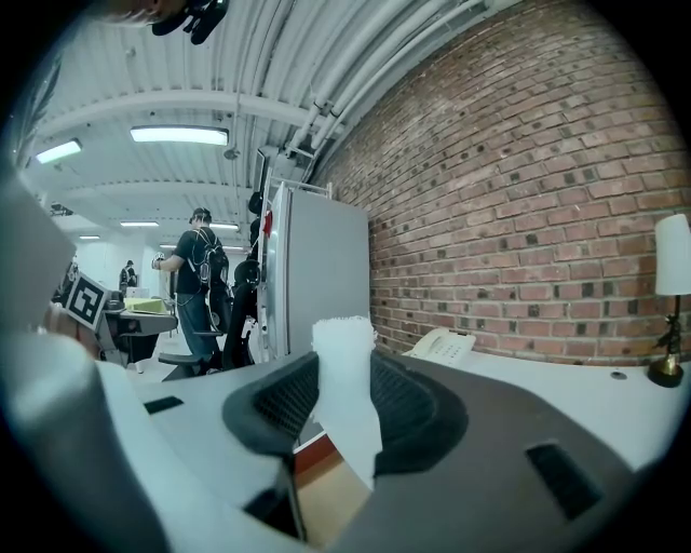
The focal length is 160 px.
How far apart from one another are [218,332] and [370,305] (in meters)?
1.199

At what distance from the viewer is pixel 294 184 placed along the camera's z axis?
1.289 metres

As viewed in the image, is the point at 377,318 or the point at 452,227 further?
the point at 377,318

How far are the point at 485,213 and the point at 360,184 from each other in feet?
3.076

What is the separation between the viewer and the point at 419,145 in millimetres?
708

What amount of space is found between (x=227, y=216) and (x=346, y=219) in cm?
423.9

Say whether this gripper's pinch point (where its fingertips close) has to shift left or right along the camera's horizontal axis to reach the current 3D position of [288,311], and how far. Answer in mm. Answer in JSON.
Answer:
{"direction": "left", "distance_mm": 240}

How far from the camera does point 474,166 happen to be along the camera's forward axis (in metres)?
0.491

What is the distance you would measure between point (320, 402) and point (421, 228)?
0.819 metres

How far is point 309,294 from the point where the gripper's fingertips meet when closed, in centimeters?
67.7

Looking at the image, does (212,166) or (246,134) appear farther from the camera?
(212,166)

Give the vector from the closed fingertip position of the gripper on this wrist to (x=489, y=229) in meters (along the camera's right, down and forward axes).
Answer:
(0.548, -0.221, 0.369)

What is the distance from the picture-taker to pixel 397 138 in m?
0.830

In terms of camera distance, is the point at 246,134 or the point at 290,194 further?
the point at 246,134

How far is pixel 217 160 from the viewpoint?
5.959 feet

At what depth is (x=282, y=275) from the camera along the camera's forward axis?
69.6cm

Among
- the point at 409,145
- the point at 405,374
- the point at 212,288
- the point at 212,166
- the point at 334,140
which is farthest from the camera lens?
the point at 212,166

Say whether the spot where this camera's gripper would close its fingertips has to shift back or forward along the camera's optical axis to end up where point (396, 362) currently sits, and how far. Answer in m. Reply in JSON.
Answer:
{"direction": "back", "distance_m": 0.023}

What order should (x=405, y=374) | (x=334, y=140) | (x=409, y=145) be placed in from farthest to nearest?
(x=334, y=140), (x=409, y=145), (x=405, y=374)

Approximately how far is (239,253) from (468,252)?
577.1cm

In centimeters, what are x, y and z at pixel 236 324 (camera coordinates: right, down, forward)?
(-57.7, 27.0, 77.3)

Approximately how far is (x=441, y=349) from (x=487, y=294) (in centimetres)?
26.9

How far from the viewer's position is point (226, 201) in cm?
292.4

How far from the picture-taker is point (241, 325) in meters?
0.822

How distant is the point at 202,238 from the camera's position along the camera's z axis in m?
1.268

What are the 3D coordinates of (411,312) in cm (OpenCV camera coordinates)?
(34.6, 19.2, 78.2)

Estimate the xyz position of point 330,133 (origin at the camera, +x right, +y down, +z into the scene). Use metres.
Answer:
(-0.124, -1.374, 1.293)
